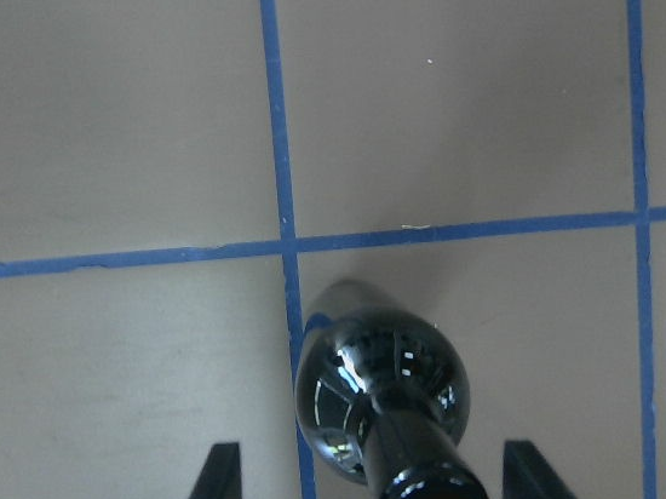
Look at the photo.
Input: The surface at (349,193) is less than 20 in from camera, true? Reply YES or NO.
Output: YES
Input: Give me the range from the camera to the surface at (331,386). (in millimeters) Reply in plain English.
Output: The surface at (331,386) has a depth from the camera of 218 mm.
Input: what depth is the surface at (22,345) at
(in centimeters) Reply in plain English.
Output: The surface at (22,345) is at a depth of 37.2 cm.
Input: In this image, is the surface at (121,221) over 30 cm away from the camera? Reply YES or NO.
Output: YES
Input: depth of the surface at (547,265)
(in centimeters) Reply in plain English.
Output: In this image, the depth of the surface at (547,265) is roughly 38.3 cm.
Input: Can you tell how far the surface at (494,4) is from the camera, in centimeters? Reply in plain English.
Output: Seen from the camera, the surface at (494,4) lies at a depth of 37.3 cm.
